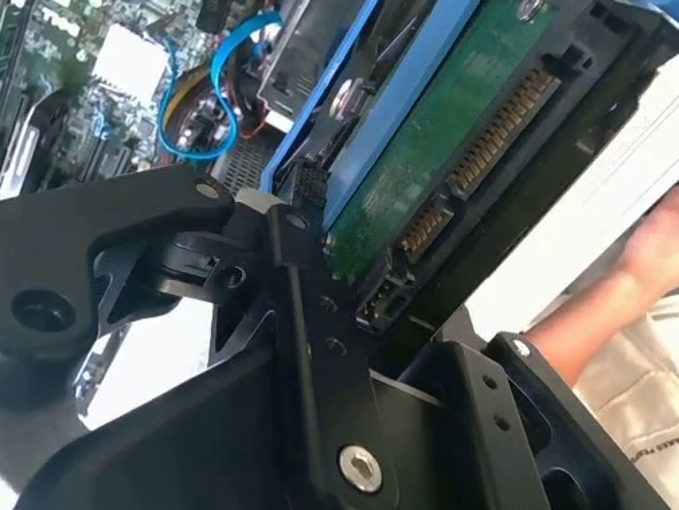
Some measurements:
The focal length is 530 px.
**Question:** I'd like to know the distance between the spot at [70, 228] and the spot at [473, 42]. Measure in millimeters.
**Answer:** That's roughly 85 millimeters.

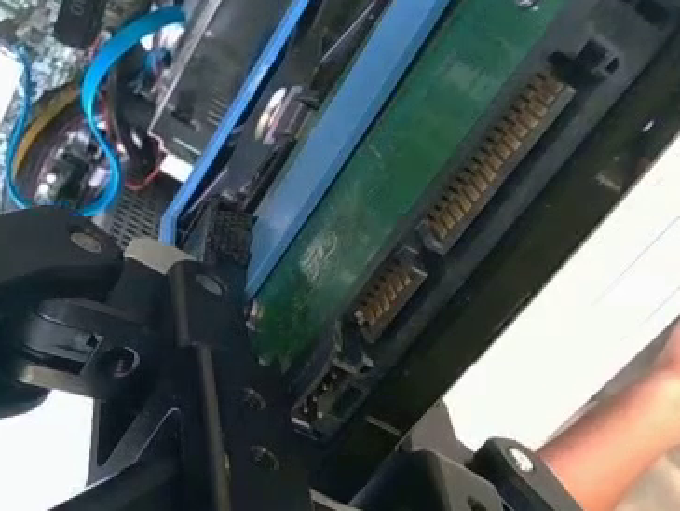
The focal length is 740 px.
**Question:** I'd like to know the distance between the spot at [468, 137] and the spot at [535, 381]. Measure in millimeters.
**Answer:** That's roughly 450 millimeters.

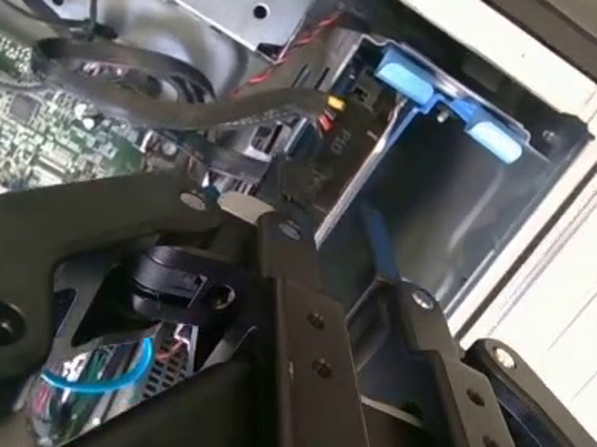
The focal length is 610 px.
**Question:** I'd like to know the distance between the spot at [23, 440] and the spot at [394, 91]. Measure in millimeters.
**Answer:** That's roughly 135 millimeters.

